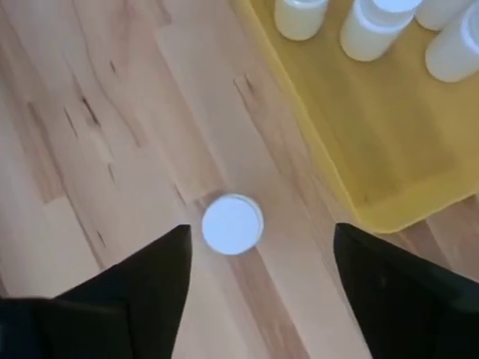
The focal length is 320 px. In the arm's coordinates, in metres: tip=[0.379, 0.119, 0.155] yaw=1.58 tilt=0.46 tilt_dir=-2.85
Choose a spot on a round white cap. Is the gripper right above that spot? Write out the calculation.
Round white cap: at (233, 215)
Spot straight below the gripper: (276, 224)
Offset right in the picture ≈ -0.025 m
Offset up in the picture ≈ 0.007 m
Picture right, in the arm's axes = (cos(yaw), sin(yaw)) = (cos(1.58), sin(1.58)) = (-0.009, 1.000)
Picture up, in the arm's axes = (-sin(yaw), cos(yaw)) = (-1.000, -0.009)
Move = offset right × picture right + offset up × picture up = -0.025 × (-0.009, 1.000) + 0.007 × (-1.000, -0.009) = (-0.007, -0.025) m
Goal = tip + move = (0.379, 0.119) + (-0.007, -0.025) = (0.372, 0.094) m
Distance to move = √((-0.007)² + (-0.025)²) = 0.026 m
Lined up (within 0.02 m)? 0.026 ≥ 0.02, so no
